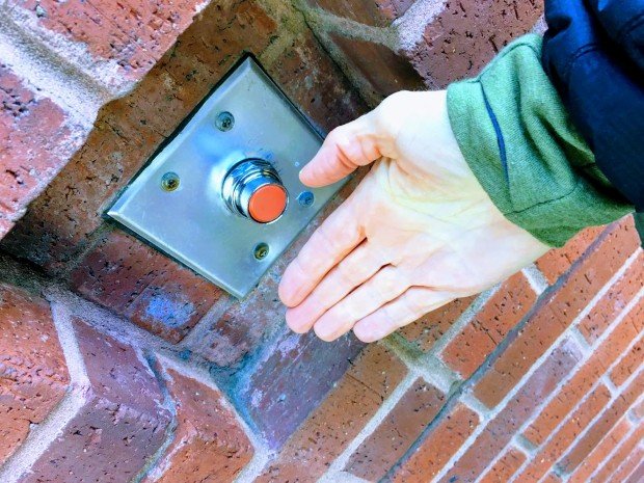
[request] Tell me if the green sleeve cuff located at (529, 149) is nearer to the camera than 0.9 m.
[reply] yes
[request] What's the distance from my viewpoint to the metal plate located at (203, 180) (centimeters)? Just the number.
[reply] 51.7
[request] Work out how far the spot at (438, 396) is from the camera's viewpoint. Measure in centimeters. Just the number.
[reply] 63.8
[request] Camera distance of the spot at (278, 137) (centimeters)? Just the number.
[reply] 53.5
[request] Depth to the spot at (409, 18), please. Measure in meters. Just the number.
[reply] 0.494
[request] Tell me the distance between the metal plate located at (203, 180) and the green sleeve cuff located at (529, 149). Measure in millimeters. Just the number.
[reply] 182
